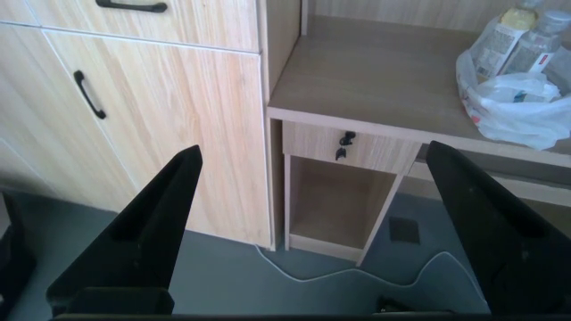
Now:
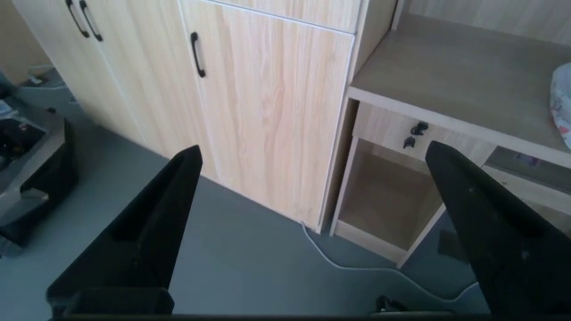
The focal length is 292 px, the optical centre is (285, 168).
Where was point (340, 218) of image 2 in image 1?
[291, 232]
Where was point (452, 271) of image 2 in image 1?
[407, 256]
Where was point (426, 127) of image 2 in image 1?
[353, 135]
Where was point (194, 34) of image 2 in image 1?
[79, 72]
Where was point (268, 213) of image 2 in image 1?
[218, 241]
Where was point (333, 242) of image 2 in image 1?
[290, 257]
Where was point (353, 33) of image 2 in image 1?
[258, 52]
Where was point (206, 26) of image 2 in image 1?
[90, 62]
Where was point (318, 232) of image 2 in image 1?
[272, 249]
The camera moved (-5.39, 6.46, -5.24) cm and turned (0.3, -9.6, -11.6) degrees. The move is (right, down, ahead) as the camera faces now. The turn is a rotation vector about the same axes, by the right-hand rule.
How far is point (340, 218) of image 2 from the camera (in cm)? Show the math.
Match in image 1: (291, 232)
Lens distortion: small
Without the rotation = (291, 232) rotated by (-0.3, 9.6, 11.6) degrees = (327, 239)
Parallax in y = 239 - 218 = 21 px
Pixels from centre = 239 - 168 = 71 px
Depth = (focal length * move down - pixels from centre * move ahead) / parallax = (292 * 6.46 - 71 * (-5.24)) / 21 = (1886.32 - (-372.04)) / 21 = 2258.36 / 21 = 107.5 cm
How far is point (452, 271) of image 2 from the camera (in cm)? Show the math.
Match in image 1: (407, 256)
Lens distortion: small
Without the rotation = (407, 256) rotated by (-0.3, 9.6, 11.6) degrees = (446, 295)
Parallax in y = 295 - 271 = 24 px
Pixels from centre = 295 - 168 = 127 px
Depth = (focal length * move down - pixels from centre * move ahead) / parallax = (292 * 6.46 - 127 * (-5.24)) / 24 = (1886.32 - (-665.48)) / 24 = 2551.8 / 24 = 106.3 cm
